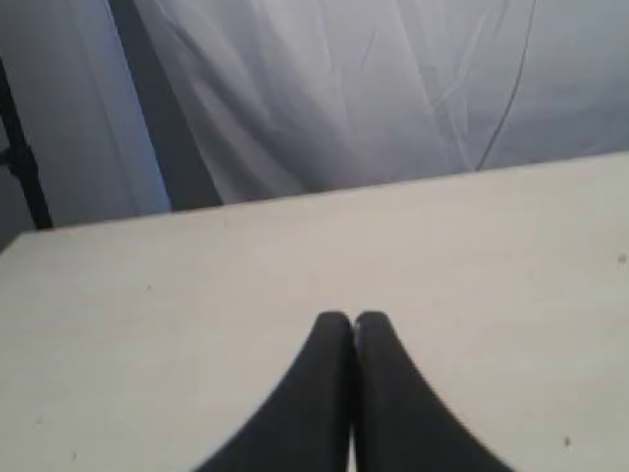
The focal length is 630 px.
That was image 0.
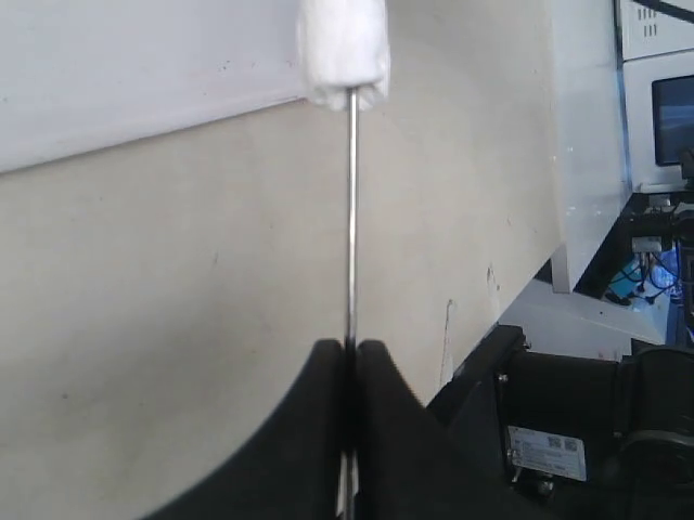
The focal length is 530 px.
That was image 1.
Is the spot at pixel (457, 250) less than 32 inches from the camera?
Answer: Yes.
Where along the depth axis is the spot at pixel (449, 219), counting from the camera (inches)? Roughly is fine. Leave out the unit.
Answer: 18
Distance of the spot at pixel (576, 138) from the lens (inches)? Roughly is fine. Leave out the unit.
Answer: 36
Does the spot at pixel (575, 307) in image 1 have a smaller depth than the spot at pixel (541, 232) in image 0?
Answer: No.
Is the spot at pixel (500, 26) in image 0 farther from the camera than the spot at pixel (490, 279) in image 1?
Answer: Yes.
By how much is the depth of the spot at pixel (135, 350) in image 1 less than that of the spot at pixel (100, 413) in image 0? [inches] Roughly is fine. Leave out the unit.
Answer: 10
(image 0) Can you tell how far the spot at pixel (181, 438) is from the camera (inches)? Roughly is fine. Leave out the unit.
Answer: 16
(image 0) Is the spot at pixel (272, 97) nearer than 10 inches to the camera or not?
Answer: No.
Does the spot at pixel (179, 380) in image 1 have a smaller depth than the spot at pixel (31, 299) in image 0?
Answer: Yes.
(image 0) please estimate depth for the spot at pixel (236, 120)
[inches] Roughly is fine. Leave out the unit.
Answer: 36
